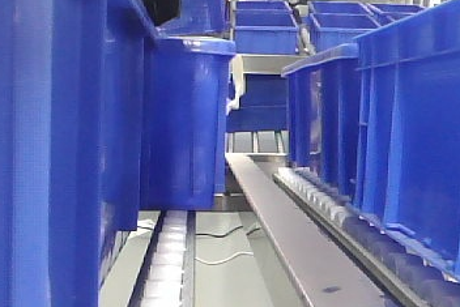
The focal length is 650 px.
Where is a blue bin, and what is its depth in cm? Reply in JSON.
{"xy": [187, 75], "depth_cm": 66.6}
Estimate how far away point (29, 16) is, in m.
0.196
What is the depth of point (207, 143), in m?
0.687
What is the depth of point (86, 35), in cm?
28.8
